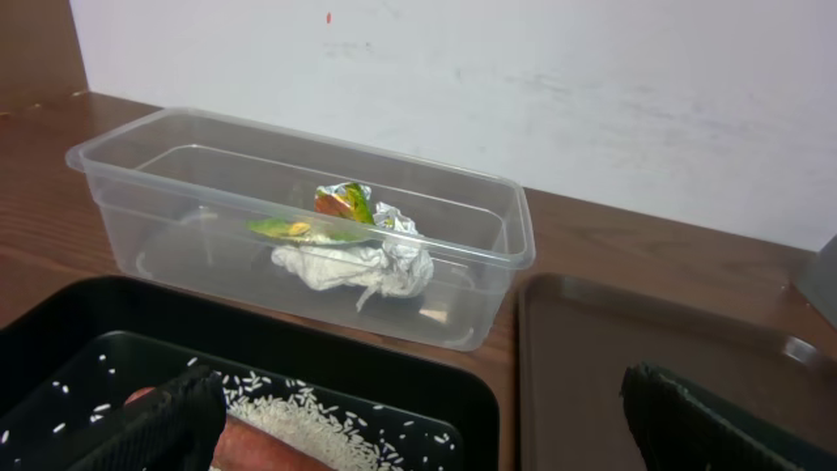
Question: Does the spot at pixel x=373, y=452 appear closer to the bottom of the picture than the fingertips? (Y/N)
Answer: Y

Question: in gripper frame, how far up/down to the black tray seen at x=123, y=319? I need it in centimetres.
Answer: Down by 10.3 cm

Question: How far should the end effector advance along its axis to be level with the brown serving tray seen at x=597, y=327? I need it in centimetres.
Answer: 23.8 cm

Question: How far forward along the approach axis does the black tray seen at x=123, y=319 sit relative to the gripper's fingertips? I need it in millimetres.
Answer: 158 mm

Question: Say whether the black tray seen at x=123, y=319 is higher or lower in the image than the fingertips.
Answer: Higher

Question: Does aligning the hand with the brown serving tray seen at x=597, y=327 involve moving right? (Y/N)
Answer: Y

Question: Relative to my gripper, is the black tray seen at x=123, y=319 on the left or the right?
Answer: Left

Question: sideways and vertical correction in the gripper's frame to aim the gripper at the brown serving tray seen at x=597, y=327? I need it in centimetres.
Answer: Right by 15.9 cm, then down by 17.0 cm

